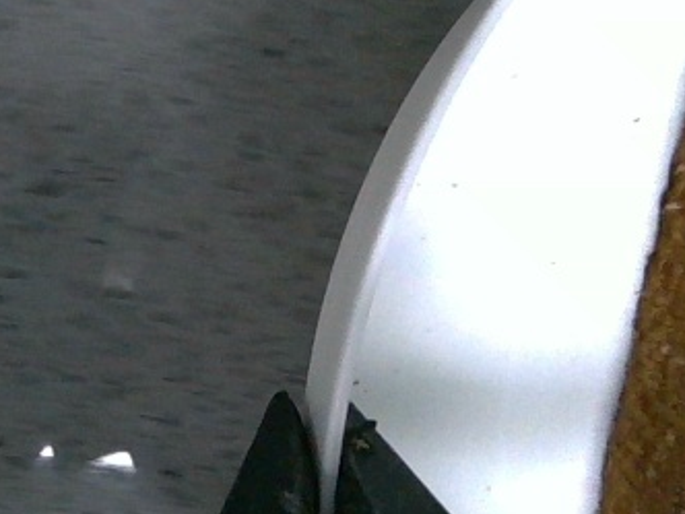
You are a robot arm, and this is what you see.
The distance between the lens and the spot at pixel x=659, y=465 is 0.139m.
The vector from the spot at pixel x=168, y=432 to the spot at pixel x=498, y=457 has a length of 0.053m.
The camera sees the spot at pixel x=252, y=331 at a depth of 0.142m.
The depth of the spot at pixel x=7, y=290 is 0.122m.
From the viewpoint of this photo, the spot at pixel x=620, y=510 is 0.141m away.
